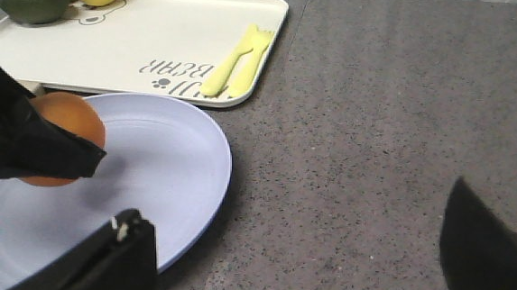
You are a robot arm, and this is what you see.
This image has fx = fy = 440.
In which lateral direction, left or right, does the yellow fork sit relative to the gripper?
Left
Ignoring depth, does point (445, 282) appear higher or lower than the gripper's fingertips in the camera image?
Lower
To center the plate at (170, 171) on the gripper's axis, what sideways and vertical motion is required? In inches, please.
Left: 4.2 inches and down: 4.5 inches
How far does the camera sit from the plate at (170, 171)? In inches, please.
15.5 inches
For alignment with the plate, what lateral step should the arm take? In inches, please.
Left: 4.2 inches
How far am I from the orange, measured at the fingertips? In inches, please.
11.0 inches
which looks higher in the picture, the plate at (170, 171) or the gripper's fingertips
The plate at (170, 171)
